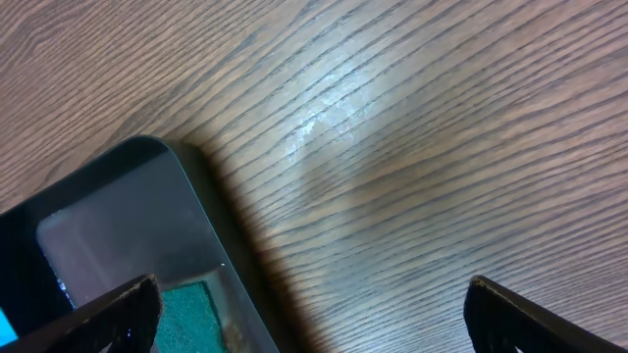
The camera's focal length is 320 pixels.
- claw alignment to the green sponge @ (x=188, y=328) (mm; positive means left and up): 86, -118
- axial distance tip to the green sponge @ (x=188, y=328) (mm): 84
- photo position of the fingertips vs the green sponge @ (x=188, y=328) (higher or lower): higher
